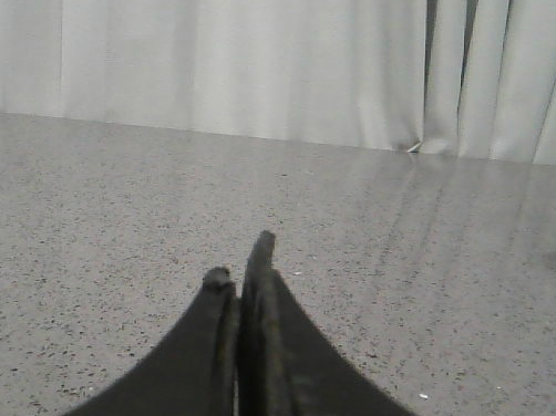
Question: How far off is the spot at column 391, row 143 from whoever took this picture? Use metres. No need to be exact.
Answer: 0.82 m

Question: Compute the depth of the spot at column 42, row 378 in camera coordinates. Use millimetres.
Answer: 250 mm

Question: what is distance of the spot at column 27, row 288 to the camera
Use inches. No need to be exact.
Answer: 13 in

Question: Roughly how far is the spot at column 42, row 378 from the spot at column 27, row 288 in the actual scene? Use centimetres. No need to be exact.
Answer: 9 cm

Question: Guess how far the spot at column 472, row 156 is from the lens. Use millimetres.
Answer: 838 mm

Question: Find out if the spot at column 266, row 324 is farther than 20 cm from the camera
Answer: nope

